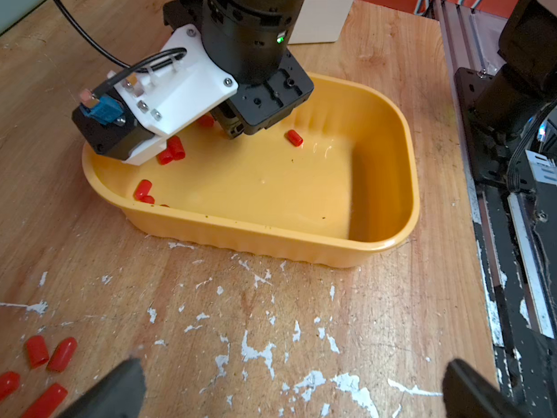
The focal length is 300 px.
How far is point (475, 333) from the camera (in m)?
0.251
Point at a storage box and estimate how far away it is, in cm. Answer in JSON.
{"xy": [327, 4], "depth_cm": 39.2}
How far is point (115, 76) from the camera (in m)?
0.177
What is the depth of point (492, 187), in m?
0.346
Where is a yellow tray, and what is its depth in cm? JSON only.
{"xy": [321, 203], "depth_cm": 29.2}
